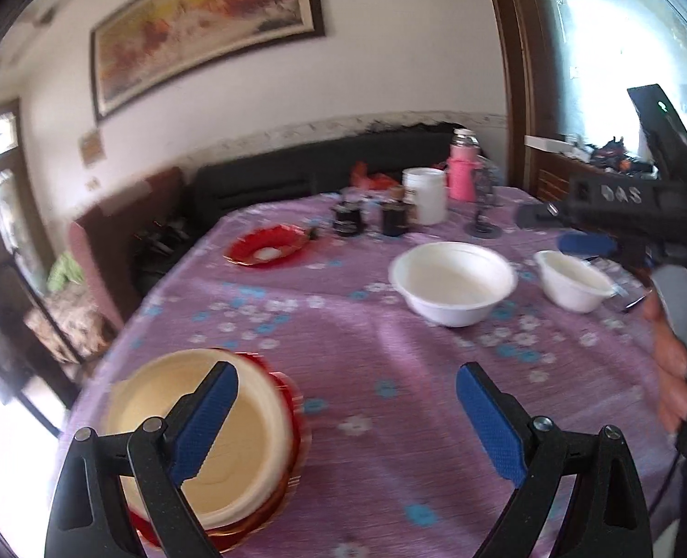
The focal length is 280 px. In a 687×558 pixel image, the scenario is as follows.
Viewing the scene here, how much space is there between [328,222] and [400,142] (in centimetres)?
111.3

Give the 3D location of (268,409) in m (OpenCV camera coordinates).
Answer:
(-0.051, 0.089, 0.174)

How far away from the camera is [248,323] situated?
0.370 m

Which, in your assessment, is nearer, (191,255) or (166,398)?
(166,398)

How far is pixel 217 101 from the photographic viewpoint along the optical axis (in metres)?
1.477

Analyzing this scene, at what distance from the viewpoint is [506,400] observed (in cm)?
7.7

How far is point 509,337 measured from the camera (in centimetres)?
28.4

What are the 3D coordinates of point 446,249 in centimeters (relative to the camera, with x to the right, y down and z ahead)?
(14.3, -4.1, 37.6)

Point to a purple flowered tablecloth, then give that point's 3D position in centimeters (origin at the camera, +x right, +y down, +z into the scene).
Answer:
(349, 342), at (0.6, 7.2, 31.9)

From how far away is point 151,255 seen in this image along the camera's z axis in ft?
4.081

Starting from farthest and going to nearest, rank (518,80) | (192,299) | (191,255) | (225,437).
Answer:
(518,80)
(191,255)
(192,299)
(225,437)

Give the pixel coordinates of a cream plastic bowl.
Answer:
(243, 442)

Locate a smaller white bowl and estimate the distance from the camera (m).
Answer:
(572, 281), 0.255 m

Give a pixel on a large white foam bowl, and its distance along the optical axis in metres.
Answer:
(452, 281), 0.371 metres

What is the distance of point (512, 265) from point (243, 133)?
180.3 cm

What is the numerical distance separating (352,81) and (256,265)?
156.9 cm

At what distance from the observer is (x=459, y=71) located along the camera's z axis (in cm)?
139.4

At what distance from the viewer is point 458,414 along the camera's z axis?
217 millimetres

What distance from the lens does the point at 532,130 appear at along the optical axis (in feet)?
3.762

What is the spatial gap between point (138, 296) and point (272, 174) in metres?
1.036

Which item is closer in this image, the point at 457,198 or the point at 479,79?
the point at 457,198
